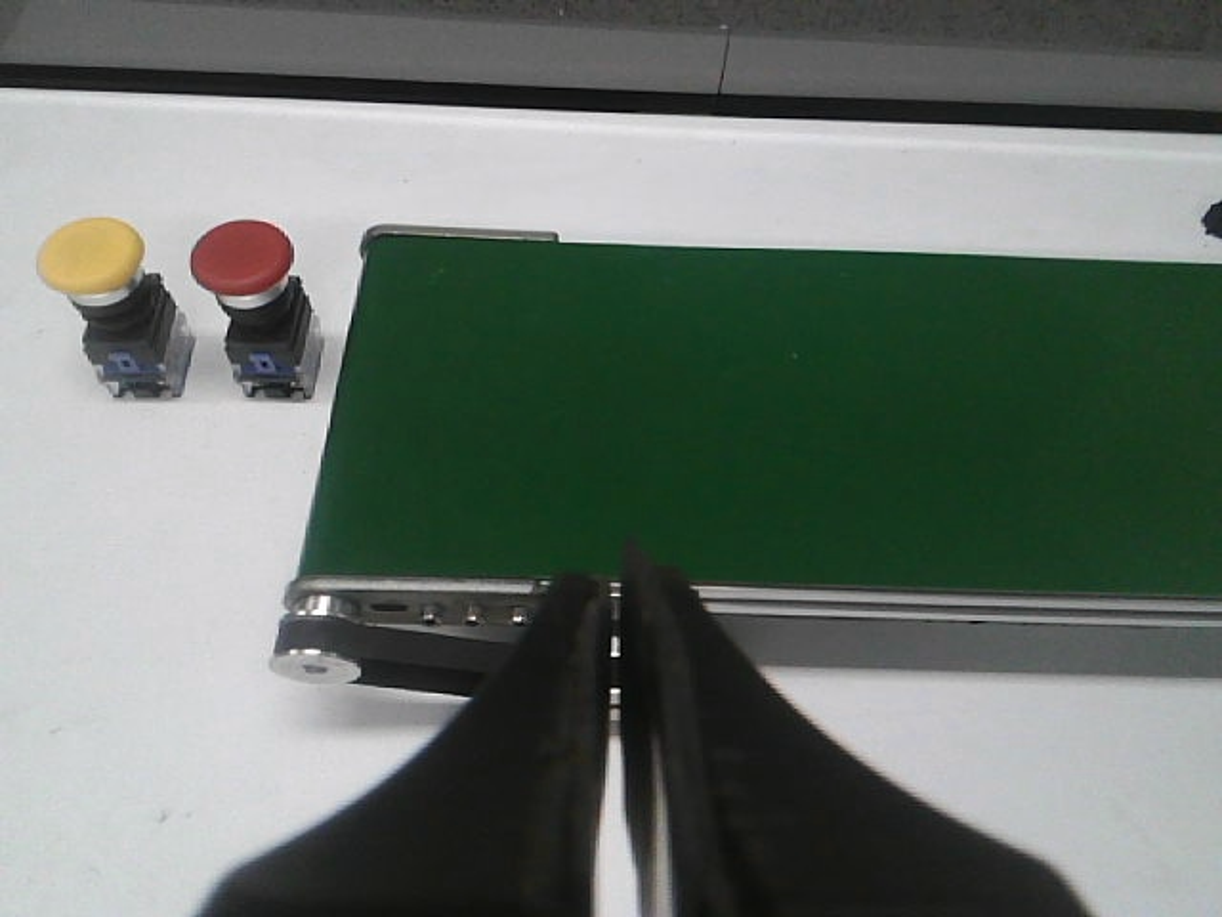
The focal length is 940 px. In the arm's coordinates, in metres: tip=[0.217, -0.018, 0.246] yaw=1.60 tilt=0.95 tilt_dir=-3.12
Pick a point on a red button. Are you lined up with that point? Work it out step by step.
Red button: at (243, 256)
Where the gripper would land if it went straight down: below the picture
Gap right in the picture ≈ -0.137 m
Gap up in the picture ≈ 0.216 m
Picture right, in the arm's axes = (cos(yaw), sin(yaw)) = (cos(1.60), sin(1.60)) = (-0.029, 1.000)
Picture up, in the arm's axes = (-sin(yaw), cos(yaw)) = (-1.000, -0.029)
Move = gap right · picture right + gap up · picture up = -0.137 · (-0.029, 1.000) + 0.216 · (-1.000, -0.029) = (-0.212, -0.143) m
Goal = tip + move = (0.217, -0.018) + (-0.212, -0.143) = (0.005, -0.161) m
Length of the move = √((-0.212)² + (-0.143)²) = 0.256 m
Lined up (within 0.02 m)? 0.256 ≥ 0.02, so no
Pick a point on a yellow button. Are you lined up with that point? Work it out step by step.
Yellow button: at (90, 256)
Where the gripper would land if it went straight down: below the picture
Gap right in the picture ≈ -0.192 m
Gap up in the picture ≈ 0.212 m
Picture right, in the arm's axes = (cos(yaw), sin(yaw)) = (cos(1.60), sin(1.60)) = (-0.029, 1.000)
Picture up, in the arm's axes = (-sin(yaw), cos(yaw)) = (-1.000, -0.029)
Move = gap right · picture right + gap up · picture up = -0.192 · (-0.029, 1.000) + 0.212 · (-1.000, -0.029) = (-0.206, -0.198) m
Goal = tip + move = (0.217, -0.018) + (-0.206, -0.198) = (0.011, -0.216) m
Length of the move = √((-0.206)² + (-0.198)²) = 0.286 m
Lined up (within 0.02 m)? 0.286 ≥ 0.02, so no
